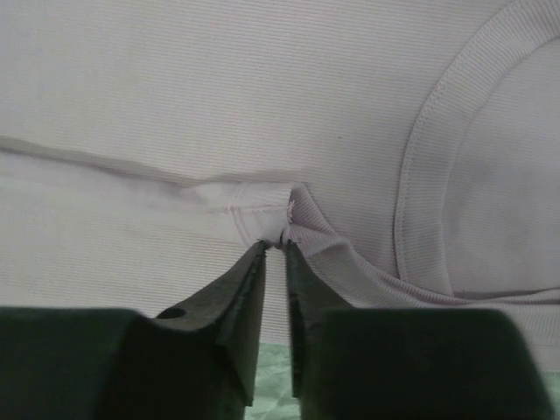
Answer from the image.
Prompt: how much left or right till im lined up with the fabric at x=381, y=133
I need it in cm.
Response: right by 5.1

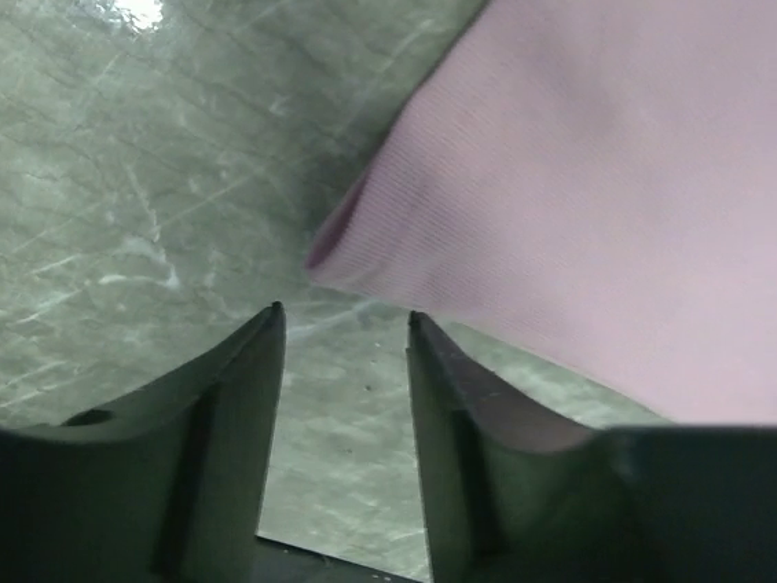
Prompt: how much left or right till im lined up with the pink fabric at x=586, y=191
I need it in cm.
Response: right by 8.1

